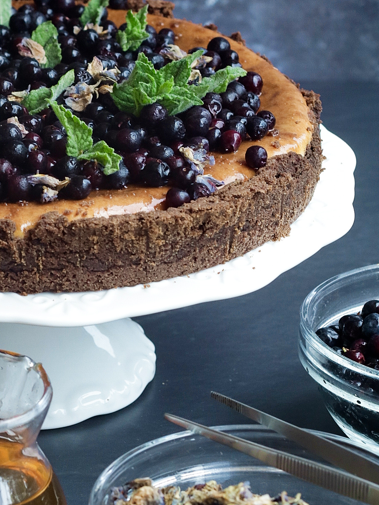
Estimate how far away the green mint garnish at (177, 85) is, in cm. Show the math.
Edges: (111, 93), (245, 70)
Physical size ≈ 26.0 cm
Size in pixels = √((245 - 111)² + (93 - 70)²) = 136 px
Focal length ≈ 1100 px
Depth = focal length × physical size / size in pixels = 1100 × 26.0 / 136 = 210.3 cm
